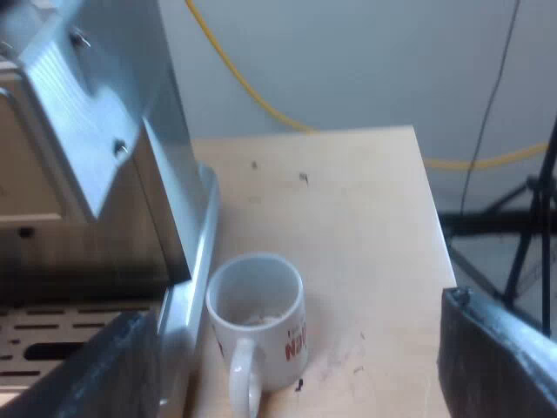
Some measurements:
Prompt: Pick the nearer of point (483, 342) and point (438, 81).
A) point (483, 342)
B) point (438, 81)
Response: A

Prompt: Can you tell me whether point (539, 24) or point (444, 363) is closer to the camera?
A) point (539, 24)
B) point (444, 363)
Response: B

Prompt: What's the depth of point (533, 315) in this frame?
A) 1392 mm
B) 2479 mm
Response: A

